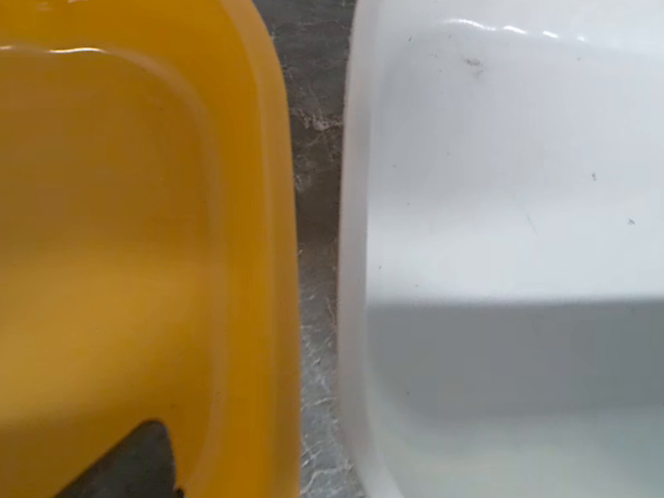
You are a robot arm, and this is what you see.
From where the camera stands, is the white box near (632, 174) or pixel (227, 472) closer?
Pixel (227, 472).
How far does the camera sit from pixel (98, 300) in cm? Roughly is fine. Say it as you would aloud.
Eighteen centimetres.
how far pixel (98, 300) from pixel (489, 107)
Measure in cm. Roughly is fine. Say it as you would aloud.
Thirteen centimetres.
What's the depth of pixel (489, 107) in this frame in cm? Roughly is fine. Say it as you would aloud.
Nineteen centimetres.
